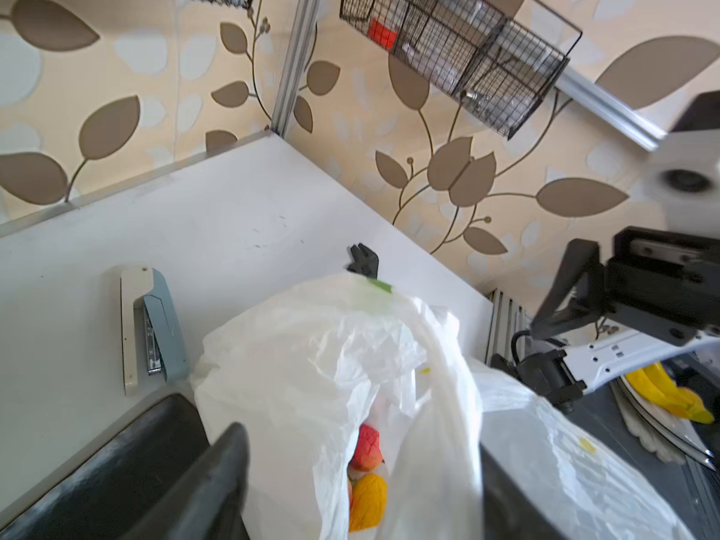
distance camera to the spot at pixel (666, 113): 20.3 in
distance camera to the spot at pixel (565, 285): 8.8 in
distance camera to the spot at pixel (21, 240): 15.0 in
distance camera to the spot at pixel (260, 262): 20.8 in
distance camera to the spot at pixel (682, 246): 8.1 in
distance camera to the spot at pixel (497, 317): 29.1 in
